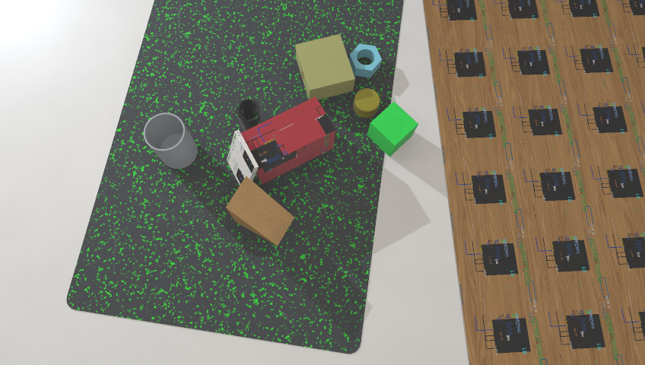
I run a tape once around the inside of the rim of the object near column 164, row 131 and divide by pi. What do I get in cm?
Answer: 4.4 centimeters.
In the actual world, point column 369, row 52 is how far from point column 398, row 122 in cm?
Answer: 12.4 centimeters.
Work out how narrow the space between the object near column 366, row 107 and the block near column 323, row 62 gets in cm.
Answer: 1.2 centimeters.
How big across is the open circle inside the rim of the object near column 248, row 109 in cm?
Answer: 2.7 centimeters.
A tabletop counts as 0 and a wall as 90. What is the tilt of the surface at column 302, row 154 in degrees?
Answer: 90 degrees.
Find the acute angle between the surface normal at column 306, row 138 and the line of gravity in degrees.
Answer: 0 degrees.
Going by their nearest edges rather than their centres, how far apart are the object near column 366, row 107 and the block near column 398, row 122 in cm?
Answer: 1.4 centimeters.
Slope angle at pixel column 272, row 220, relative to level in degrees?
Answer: 53 degrees.
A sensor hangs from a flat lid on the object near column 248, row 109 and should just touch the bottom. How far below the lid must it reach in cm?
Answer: 4.5 centimeters.
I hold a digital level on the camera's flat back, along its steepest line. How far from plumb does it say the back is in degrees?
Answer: 74 degrees.
